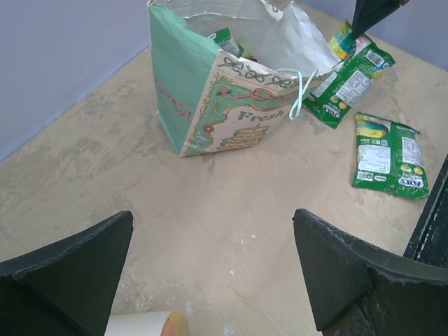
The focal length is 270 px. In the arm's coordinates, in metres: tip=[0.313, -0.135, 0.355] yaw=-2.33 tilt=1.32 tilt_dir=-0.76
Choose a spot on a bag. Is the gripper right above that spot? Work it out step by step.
Bag: pixel (221, 101)
Going straight down, the gripper lands at: (220, 281)
Gap right in the image ≈ 0.002 m
Gap up in the image ≈ 0.221 m
Image right, in the arm's axes = (cos(yaw), sin(yaw)) = (cos(-2.33), sin(-2.33)) = (-0.688, -0.725)
Image up, in the arm's axes = (-sin(yaw), cos(yaw)) = (0.725, -0.688)
Move = gap right * image right + gap up * image up = 0.002 * (-0.688, -0.725) + 0.221 * (0.725, -0.688) = (0.159, -0.153) m
Target = tip + move = (0.313, -0.135) + (0.159, -0.153) = (0.472, -0.288) m
Length of the move = sqrt(0.159^2 + (-0.153)^2) = 0.221 m
Lined up (within 0.02 m)? 0.221 >= 0.02, so no
